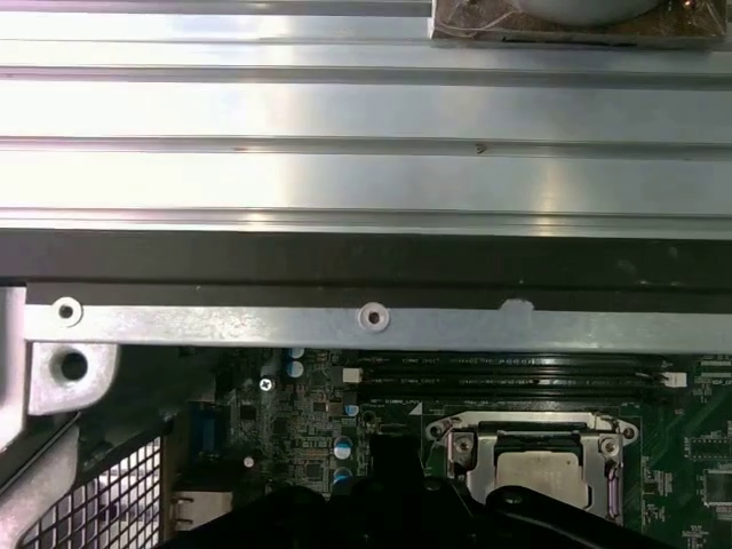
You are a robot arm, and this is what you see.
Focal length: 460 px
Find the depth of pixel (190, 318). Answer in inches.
2.9 in.
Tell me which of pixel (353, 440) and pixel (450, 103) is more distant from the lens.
Pixel (450, 103).
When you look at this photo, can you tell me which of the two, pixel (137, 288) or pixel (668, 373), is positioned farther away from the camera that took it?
Pixel (668, 373).
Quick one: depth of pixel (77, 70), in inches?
9.7 in.
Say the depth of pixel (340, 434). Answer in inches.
8.6 in.
